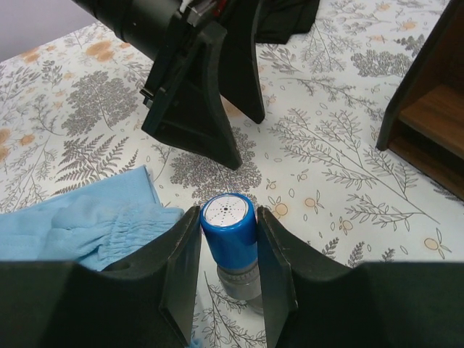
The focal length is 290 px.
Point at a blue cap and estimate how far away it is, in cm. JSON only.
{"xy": [228, 220], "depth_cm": 13.3}
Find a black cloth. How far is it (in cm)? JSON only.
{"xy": [284, 18], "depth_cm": 39.5}
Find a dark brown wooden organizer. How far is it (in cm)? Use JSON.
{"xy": [423, 125], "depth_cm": 20.5}
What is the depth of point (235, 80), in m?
0.273
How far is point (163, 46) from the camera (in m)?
0.193
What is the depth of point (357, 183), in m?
0.238
